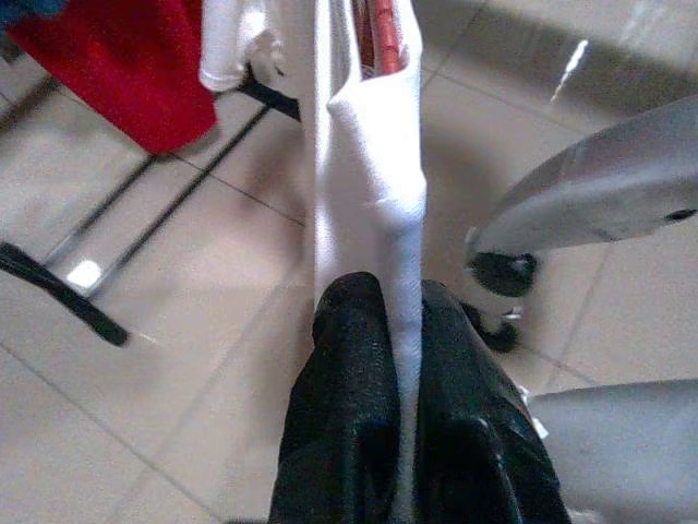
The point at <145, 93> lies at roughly 83.9cm from the camera.
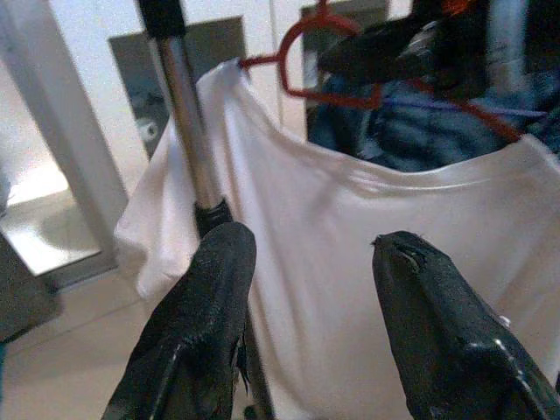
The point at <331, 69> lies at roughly 22.5cm from the camera.
